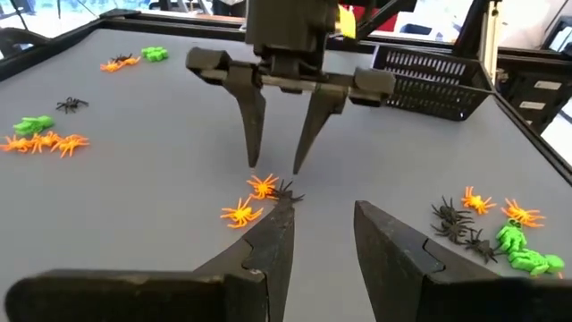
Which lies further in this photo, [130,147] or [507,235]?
[130,147]

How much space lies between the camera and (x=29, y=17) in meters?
2.84

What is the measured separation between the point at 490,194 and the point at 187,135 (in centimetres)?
32.9

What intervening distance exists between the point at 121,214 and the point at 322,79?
206 mm

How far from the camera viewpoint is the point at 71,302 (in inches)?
1.40

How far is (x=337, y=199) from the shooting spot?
27.1cm

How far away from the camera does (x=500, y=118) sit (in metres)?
0.41

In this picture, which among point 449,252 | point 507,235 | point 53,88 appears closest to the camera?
point 449,252

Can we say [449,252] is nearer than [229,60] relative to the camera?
Yes

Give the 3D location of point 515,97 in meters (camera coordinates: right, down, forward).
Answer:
(0.460, -0.135, 0.581)

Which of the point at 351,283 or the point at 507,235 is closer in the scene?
the point at 351,283

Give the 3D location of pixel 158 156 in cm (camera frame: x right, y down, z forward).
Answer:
(-13.5, -0.7, 30.0)

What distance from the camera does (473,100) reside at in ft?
1.19

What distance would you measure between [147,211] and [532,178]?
1.292ft

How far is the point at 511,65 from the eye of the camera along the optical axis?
56.2 centimetres

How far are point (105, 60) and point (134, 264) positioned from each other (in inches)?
15.82

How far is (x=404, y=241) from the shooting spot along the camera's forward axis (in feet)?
0.23

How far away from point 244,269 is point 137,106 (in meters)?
0.38

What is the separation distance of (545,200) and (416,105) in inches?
7.10

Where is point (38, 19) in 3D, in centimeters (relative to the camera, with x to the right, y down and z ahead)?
(-246.9, -142.9, 283.7)

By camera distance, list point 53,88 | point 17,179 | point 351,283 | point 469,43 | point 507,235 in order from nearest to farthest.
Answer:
point 351,283, point 507,235, point 17,179, point 53,88, point 469,43

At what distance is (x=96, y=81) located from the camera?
41.4 cm

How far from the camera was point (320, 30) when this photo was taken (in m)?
0.20
